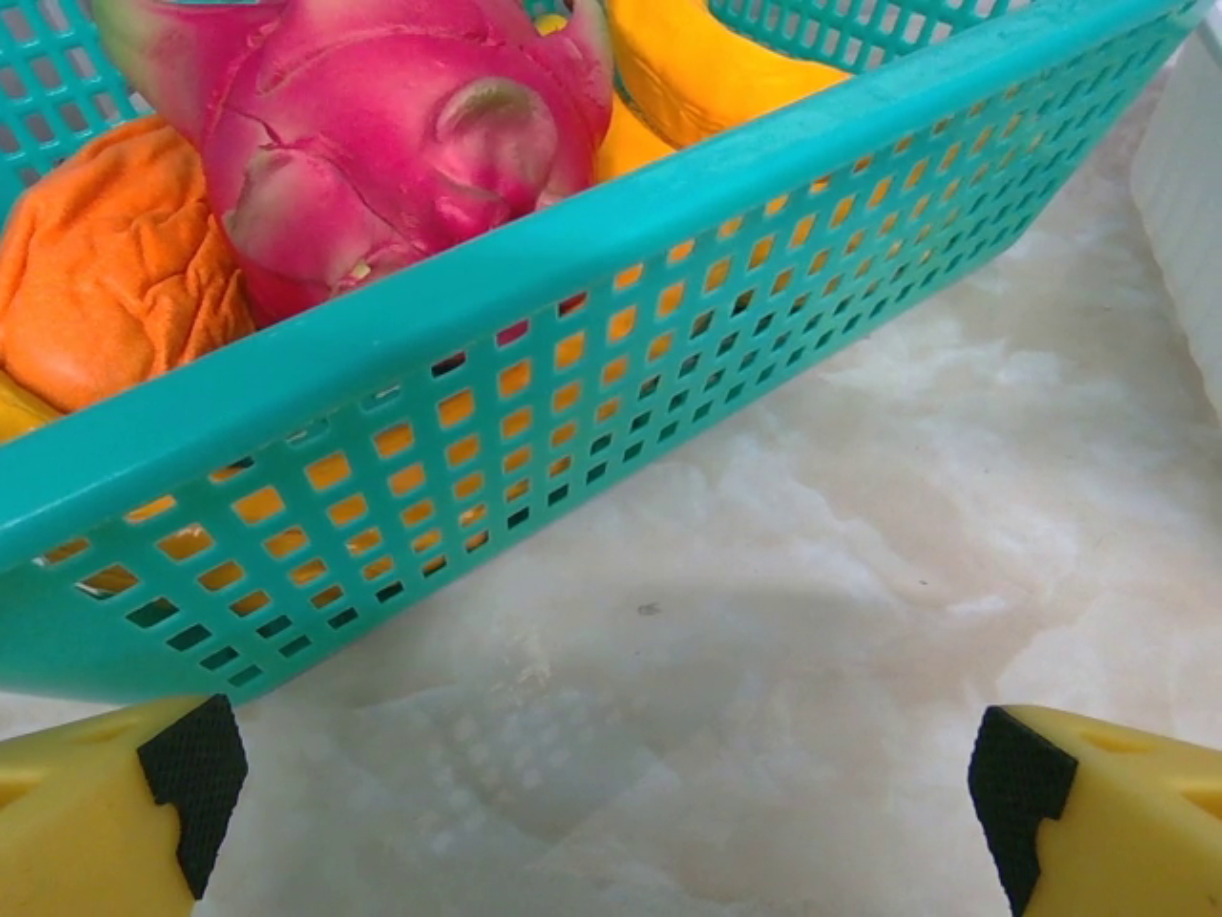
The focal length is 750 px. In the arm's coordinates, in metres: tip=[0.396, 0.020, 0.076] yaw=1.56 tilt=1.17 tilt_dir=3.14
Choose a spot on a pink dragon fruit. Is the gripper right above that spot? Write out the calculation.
Pink dragon fruit: at (365, 132)
Going straight down, the gripper lands at: (609, 866)
Error right in the picture ~ -0.048 m
Error up in the picture ~ 0.112 m
Picture right, in the arm's axes = (cos(yaw), sin(yaw)) = (cos(1.56), sin(1.56)) = (0.011, 1.000)
Picture up, in the arm's axes = (-sin(yaw), cos(yaw)) = (-1.000, 0.011)
Move = error right * picture right + error up * picture up = -0.048 * (0.011, 1.000) + 0.112 * (-1.000, 0.011) = (-0.113, -0.047) m
Goal = tip + move = (0.396, 0.020) + (-0.113, -0.047) = (0.283, -0.027) m
Distance to move = sqrt((-0.113)**2 + (-0.047)**2) = 0.122 m
Lined up (within 0.02 m)? 0.122 >= 0.02, so no
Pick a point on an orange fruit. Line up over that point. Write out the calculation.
Orange fruit: at (105, 268)
Going straight down, the gripper lands at: (609, 866)
Error right in the picture ~ -0.113 m
Error up in the picture ~ 0.108 m
Picture right, in the arm's axes = (cos(yaw), sin(yaw)) = (cos(1.56), sin(1.56)) = (0.011, 1.000)
Picture up, in the arm's axes = (-sin(yaw), cos(yaw)) = (-1.000, 0.011)
Move = error right * picture right + error up * picture up = -0.113 * (0.011, 1.000) + 0.108 * (-1.000, 0.011) = (-0.109, -0.112) m
Goal = tip + move = (0.396, 0.020) + (-0.109, -0.112) = (0.287, -0.092) m
Distance to move = sqrt((-0.109)**2 + (-0.112)**2) = 0.156 m
Lined up to begin with (within 0.02 m)? 0.156 >= 0.02, so no
